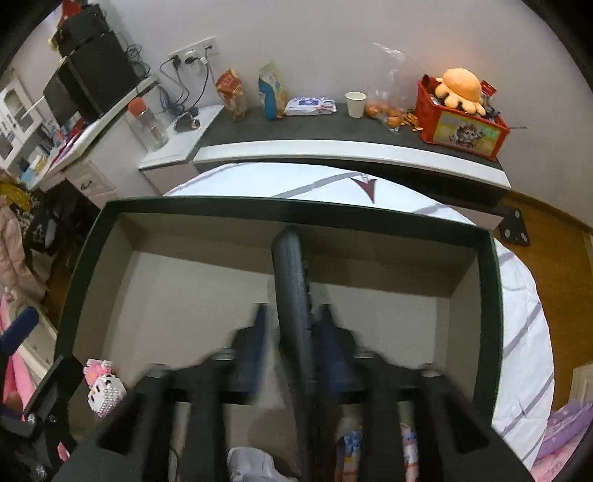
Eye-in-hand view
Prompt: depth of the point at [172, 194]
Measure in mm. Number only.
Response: 200

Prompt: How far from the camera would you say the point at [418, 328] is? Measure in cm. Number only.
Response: 12.1

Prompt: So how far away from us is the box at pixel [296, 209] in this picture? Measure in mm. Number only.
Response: 116

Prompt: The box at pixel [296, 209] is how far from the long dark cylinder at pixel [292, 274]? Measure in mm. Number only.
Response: 33

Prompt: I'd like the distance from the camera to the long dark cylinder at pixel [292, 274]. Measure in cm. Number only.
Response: 11.5

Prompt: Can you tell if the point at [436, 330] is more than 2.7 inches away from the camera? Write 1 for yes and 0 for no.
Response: 1

